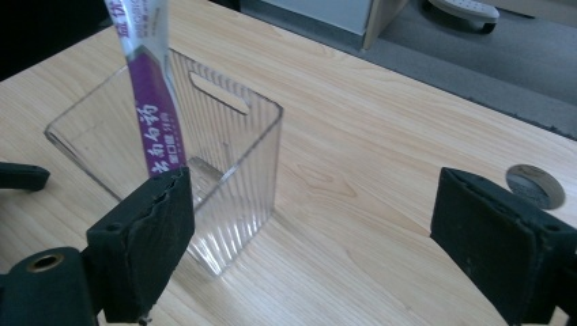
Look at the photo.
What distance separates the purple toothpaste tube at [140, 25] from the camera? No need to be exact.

That's 6 inches.

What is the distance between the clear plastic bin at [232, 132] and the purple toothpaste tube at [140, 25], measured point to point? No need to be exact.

Around 3 inches.

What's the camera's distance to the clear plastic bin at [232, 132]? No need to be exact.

Maybe 8 inches.

